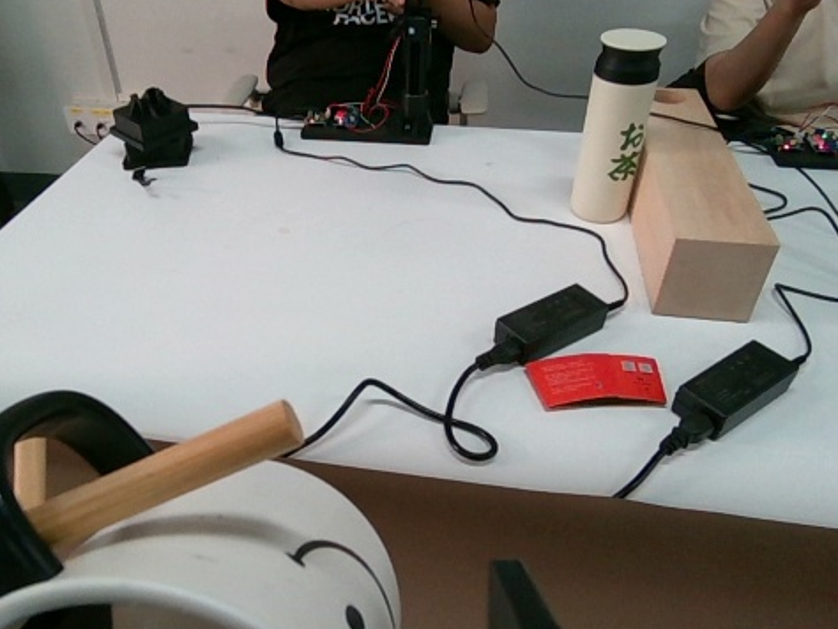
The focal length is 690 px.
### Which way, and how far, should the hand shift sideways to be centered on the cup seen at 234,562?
Maybe 1.1 cm to the left.

